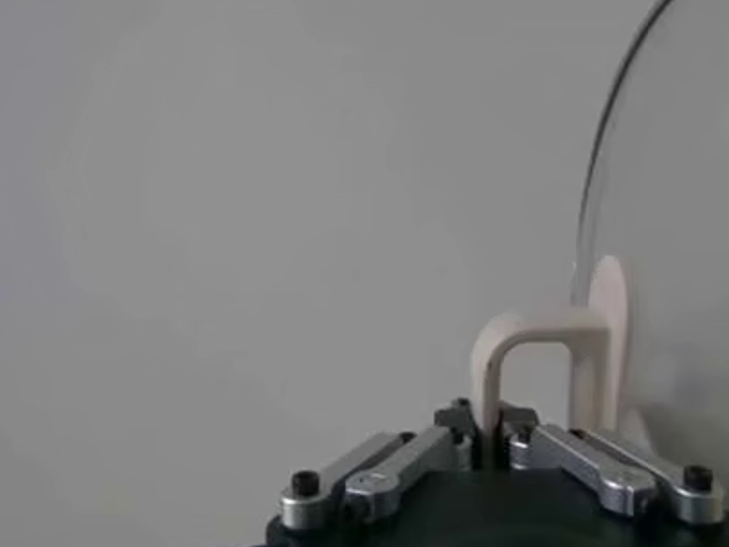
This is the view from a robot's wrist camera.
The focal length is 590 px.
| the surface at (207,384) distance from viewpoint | 0.690 m |
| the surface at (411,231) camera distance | 0.575 m |
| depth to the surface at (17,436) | 0.781 m |
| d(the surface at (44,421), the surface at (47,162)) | 0.320 m |
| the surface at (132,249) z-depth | 0.652 m |
